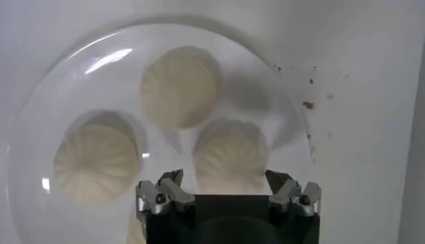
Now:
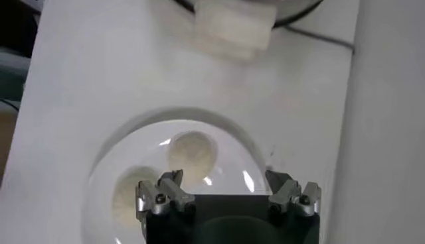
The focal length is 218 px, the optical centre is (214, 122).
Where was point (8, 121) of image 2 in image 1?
out of view
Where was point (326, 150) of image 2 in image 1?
[399, 72]
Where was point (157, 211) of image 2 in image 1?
on the gripper
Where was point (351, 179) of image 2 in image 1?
out of view
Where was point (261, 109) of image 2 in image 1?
[290, 10]
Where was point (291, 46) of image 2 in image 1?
out of view
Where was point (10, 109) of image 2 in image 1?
out of view
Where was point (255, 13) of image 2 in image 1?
out of view
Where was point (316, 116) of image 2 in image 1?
[382, 17]
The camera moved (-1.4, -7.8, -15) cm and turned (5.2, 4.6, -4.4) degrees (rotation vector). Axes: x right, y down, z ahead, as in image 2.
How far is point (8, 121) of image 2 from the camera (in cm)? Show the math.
In image 1: out of view, so can't triangulate
Depth by eye ≈ 84.7 cm
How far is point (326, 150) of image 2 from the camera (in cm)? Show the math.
In image 1: (399, 72)
Lens distortion: small
Without the rotation = (399, 72) rotated by (-5.2, -4.6, 4.4) degrees = (371, 107)
Disparity in x = 371 − 326 = 45 px
Pixels from centre = 371 − 214 = 157 px
Depth = (focal length × move right − pixels from centre × move ahead) ÷ disparity = (218 × (-1.4) − 157 × (-15)) ÷ 45 = (-305.2 − (-2355)) ÷ 45 = 2049.8 ÷ 45 = 45.6 cm
